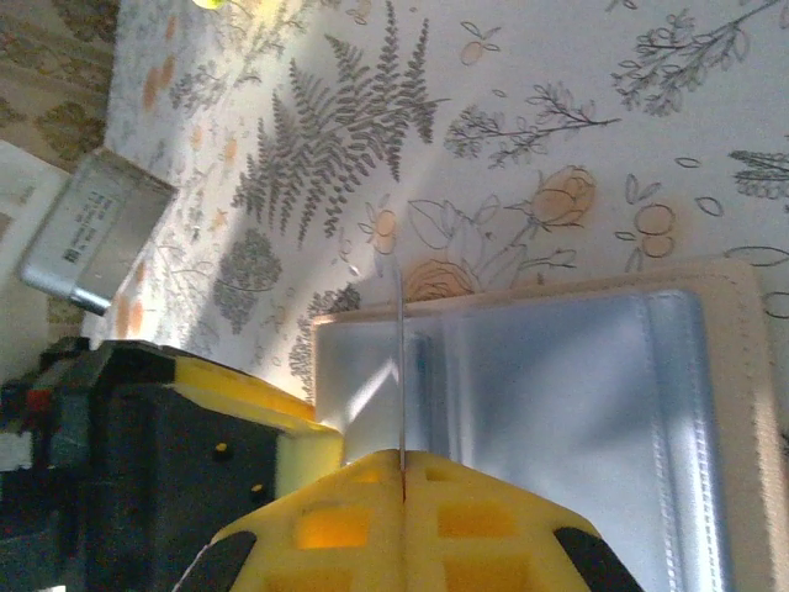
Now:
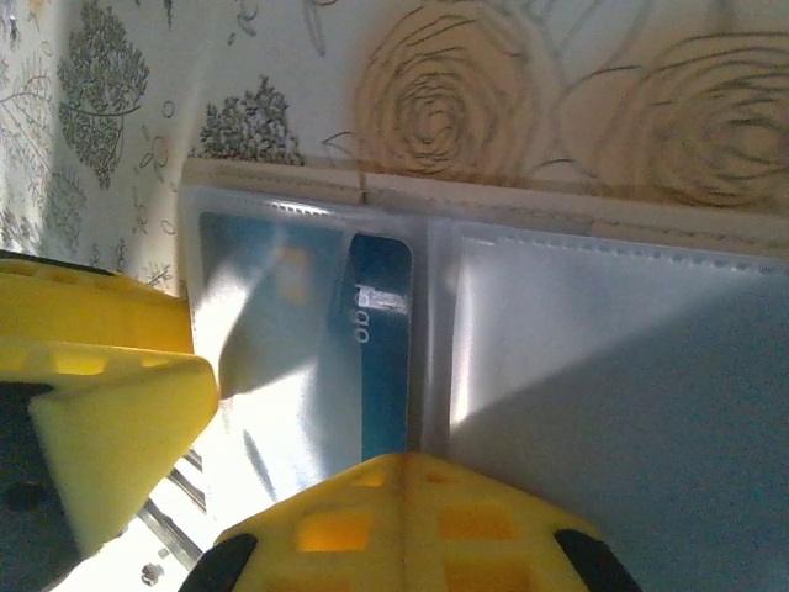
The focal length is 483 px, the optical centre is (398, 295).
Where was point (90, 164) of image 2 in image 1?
[229, 318]
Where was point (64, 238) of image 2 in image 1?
hidden
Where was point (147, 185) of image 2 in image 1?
[267, 334]
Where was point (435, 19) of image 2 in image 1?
[435, 269]
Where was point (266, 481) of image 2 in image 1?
hidden
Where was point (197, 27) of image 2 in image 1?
[315, 252]
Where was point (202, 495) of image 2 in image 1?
hidden
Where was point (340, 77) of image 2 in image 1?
[389, 288]
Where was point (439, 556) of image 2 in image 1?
on the gripper
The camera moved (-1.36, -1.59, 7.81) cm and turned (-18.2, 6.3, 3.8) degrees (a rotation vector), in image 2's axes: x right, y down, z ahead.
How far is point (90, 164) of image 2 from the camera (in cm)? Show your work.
Match in image 1: (229, 318)
Lens distortion: small
With the camera's turn undone = (229, 318) rotated by (18.2, -6.3, -3.8) degrees = (156, 173)
Parallax in x = 156 − 90 = 66 px
Pixels from centre = 156 − 398 = -242 px
Depth = (focal length × move right − pixels from centre × move ahead) ÷ parallax = (483 × (-1.36) − (-242) × 7.81) ÷ 66 = (-656.88 − (-1890.02)) ÷ 66 = 1233.14 ÷ 66 = 18.7 cm
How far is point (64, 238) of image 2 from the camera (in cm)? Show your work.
Match in image 1: hidden, so can't triangulate
Estimated depth ≈ 21.1 cm
